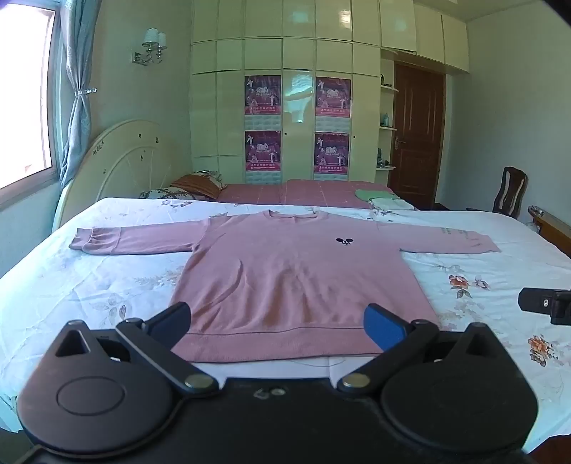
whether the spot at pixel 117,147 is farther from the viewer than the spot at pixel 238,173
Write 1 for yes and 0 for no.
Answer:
0
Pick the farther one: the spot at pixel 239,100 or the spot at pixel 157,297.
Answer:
Depth comparison of the spot at pixel 239,100 and the spot at pixel 157,297: the farther is the spot at pixel 239,100.
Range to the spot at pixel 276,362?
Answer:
From the look of it, the spot at pixel 276,362 is 0.34 meters from the camera.
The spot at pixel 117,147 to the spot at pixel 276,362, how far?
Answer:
Measured in 3D, the distance from the spot at pixel 117,147 to the spot at pixel 276,362 is 1.53 meters.
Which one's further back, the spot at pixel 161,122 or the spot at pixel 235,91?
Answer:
From the camera's viewpoint, the farther of the spot at pixel 161,122 and the spot at pixel 235,91 is the spot at pixel 235,91.
